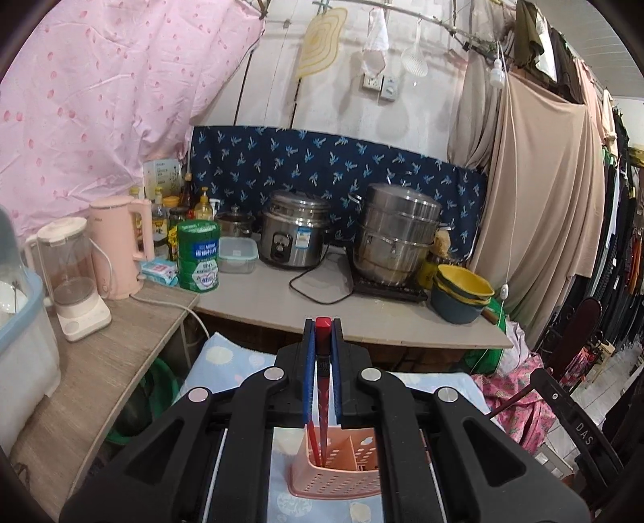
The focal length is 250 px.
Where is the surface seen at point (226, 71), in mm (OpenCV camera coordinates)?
(-451, -891, 841)

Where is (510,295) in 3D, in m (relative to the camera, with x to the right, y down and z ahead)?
(1.055, 0.193, 1.089)

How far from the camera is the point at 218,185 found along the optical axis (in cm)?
107.4

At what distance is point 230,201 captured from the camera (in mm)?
1112

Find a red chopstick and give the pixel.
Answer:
[322,402]

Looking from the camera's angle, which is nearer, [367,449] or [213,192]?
[367,449]

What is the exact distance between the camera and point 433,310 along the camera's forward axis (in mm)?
820

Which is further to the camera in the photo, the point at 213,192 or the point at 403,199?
the point at 213,192

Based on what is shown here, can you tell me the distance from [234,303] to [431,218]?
656 millimetres

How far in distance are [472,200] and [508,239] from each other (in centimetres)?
26.6

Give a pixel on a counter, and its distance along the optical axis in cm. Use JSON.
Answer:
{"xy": [281, 305], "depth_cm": 68.7}

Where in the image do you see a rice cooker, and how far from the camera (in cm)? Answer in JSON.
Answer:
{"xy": [296, 229], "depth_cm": 83.0}

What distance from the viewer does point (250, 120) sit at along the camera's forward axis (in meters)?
1.025

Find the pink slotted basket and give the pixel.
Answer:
[341, 479]

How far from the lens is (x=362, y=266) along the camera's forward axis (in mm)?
854

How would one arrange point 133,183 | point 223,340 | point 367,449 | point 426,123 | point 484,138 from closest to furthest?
1. point 367,449
2. point 223,340
3. point 133,183
4. point 484,138
5. point 426,123

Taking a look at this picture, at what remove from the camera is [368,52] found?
713 millimetres

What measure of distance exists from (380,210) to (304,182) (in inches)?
17.07

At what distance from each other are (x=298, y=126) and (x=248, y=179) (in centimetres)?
34.5

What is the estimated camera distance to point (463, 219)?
100.4 centimetres

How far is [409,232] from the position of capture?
744 mm
